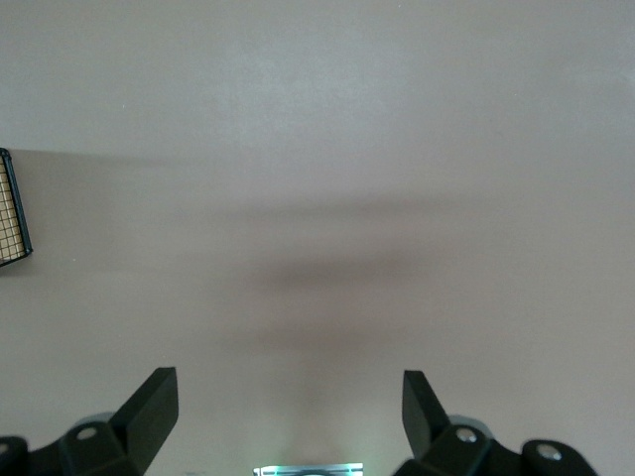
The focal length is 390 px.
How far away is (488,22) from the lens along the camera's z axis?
507mm

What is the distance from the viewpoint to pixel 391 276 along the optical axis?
0.596m

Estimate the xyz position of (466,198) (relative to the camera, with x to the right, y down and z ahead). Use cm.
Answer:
(21.7, -6.0, 56.7)

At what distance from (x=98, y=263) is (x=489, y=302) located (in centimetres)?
61.5

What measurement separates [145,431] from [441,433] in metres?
0.093

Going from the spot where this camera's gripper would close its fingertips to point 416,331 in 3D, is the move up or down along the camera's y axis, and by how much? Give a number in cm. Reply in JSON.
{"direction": "down", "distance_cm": 9.0}

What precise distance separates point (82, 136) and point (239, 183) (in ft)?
0.753

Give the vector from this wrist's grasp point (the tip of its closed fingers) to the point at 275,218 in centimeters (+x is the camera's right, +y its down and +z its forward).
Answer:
(-5.6, -9.1, 40.8)

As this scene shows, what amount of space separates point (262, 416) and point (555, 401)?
506mm

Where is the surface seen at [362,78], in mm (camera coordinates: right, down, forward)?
(58, -220, 523)

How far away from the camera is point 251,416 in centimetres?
65.9

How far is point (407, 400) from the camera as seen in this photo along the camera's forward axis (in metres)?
0.151

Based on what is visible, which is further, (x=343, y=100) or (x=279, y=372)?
(x=279, y=372)

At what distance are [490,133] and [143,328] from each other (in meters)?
0.608

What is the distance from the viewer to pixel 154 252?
1.914 feet

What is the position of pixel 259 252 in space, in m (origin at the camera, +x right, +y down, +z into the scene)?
(-0.092, 0.020, 0.585)

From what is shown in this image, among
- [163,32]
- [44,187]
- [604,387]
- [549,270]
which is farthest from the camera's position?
[604,387]

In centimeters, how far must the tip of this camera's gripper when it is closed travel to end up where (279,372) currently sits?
50.3

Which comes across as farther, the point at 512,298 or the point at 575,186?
the point at 512,298

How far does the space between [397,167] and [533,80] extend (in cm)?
21.8

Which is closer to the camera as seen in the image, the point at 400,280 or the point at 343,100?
the point at 343,100

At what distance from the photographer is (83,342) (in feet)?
2.035

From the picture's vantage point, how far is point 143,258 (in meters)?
0.585

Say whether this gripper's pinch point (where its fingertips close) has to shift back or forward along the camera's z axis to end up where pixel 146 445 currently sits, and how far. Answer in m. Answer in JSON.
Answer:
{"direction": "back", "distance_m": 0.038}

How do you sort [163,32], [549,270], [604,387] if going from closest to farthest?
[163,32], [549,270], [604,387]

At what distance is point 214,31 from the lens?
50.6 cm

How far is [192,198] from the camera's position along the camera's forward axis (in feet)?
1.847
